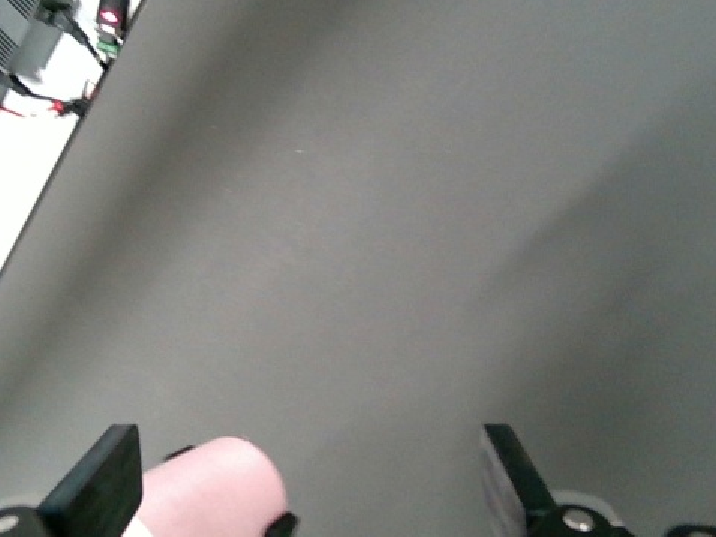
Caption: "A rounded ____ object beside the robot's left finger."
what is distance of the point at 196,507 to the camera
Use cm. Number only.
22.5
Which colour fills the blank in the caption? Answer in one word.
Pink
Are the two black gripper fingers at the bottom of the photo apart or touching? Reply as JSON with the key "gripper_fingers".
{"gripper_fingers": "apart"}
does point 562,429 sit further than 30 cm away from the lens
Yes
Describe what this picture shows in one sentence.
A wrist camera looks down at a mostly bare grey surface, with two black gripper fingers and a rounded pink object along the bottom, and some cables and devices on a white area in the upper left corner.
Determine whether point 704,407 is located at a distance greater than 40 cm from the camera.
Yes
Tell which is farther away: point 686,237 or point 306,207.
point 306,207
